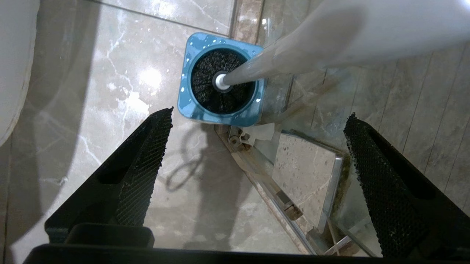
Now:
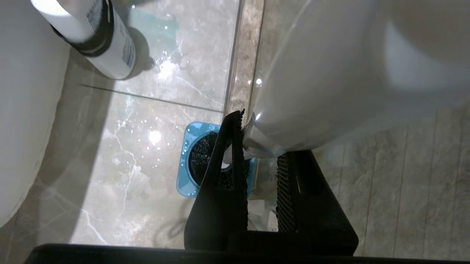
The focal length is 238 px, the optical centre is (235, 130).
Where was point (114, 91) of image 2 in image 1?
[102, 3]
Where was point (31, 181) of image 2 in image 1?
[20, 104]
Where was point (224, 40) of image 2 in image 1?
out of view
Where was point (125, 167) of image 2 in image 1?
[122, 93]
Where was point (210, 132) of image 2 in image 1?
[215, 46]
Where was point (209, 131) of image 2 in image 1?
[215, 45]
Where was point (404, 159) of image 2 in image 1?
[418, 99]
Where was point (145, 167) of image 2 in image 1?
[143, 94]
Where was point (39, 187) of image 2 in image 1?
[31, 111]
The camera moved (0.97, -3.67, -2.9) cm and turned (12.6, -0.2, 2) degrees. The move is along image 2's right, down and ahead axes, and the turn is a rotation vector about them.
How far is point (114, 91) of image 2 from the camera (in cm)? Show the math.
In image 1: (102, 3)
Lens distortion: small
With the camera's turn undone = (102, 3) rotated by (-12.6, 0.2, -2) degrees = (111, 68)
Shift in y = 68 - 91 = -23 px
Pixels from centre = 68 - 130 = -62 px
Depth = (focal length × move down - pixels from centre × move ahead) / shift = (238 × (-3.67) - (-62) × (-2.9)) / (-23) = (-873.46 - 179.8) / (-23) = -1053.26 / (-23) = 45.8 cm
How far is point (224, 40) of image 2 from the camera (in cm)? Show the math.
In image 1: out of view, so can't triangulate
Depth ≈ 48.8 cm
